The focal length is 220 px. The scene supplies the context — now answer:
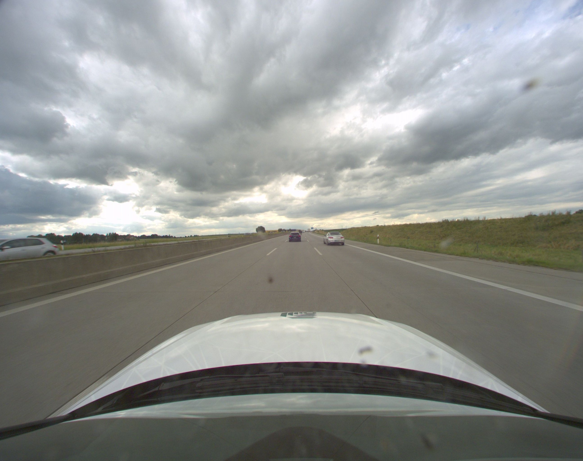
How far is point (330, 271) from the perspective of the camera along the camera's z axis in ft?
26.7

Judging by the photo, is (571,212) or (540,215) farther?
(540,215)

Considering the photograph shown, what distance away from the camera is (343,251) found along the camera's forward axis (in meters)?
16.0

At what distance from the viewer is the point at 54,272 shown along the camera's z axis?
19.2 ft

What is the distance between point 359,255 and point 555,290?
8336mm

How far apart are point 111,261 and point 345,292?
315 inches

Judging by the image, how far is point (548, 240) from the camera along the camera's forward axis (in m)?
24.8

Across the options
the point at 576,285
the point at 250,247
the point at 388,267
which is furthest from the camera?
the point at 250,247

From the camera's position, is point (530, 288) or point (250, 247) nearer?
point (530, 288)

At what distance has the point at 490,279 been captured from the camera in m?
6.52

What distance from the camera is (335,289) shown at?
5710 millimetres

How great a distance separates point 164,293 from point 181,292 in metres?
0.40

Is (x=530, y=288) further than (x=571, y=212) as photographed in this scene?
No

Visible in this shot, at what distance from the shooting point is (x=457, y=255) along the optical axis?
12.8m

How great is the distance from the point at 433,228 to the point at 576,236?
27.6 meters

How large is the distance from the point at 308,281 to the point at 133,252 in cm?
719

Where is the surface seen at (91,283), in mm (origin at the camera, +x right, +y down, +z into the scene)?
(-6243, 1657, 6685)

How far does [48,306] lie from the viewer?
15.4ft

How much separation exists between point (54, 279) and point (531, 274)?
14145 millimetres

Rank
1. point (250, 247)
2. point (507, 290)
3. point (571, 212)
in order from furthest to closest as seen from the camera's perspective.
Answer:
point (571, 212) → point (250, 247) → point (507, 290)

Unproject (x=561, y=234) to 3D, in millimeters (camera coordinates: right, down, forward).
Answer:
(30117, 569, 24733)

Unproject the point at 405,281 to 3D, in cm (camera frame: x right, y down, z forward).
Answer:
(323, 151, 643)

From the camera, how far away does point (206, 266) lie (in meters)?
9.79
